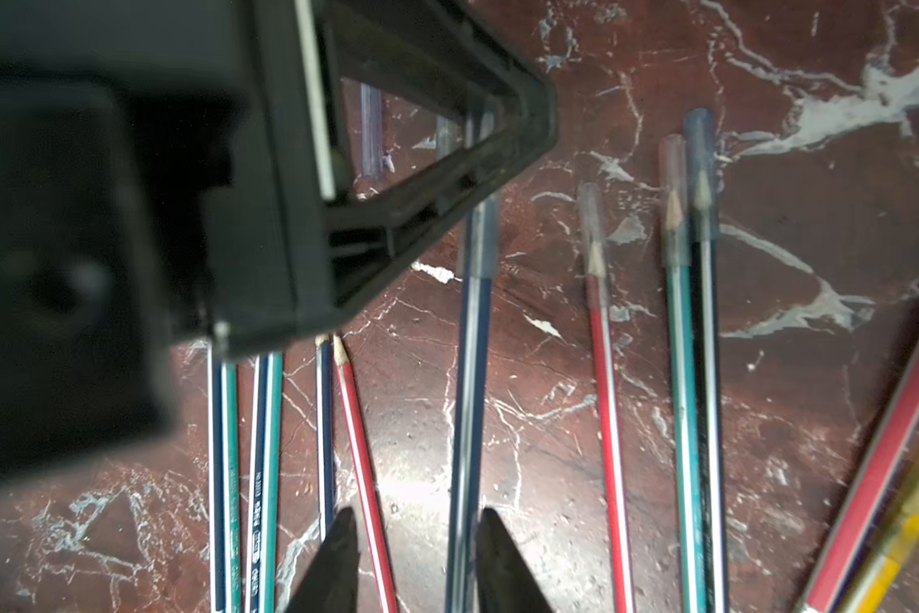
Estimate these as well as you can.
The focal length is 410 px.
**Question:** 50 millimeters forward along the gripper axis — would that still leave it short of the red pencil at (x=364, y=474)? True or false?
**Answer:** True

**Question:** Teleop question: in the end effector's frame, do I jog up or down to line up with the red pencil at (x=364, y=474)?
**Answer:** Move down.

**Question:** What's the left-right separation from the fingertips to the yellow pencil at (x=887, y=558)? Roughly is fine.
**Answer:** Should be 16 centimeters to the right.

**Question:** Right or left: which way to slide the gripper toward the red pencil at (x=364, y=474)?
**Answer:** Left for the red pencil at (x=364, y=474).

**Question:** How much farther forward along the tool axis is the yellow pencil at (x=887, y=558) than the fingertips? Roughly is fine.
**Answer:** Around 3 centimeters forward.

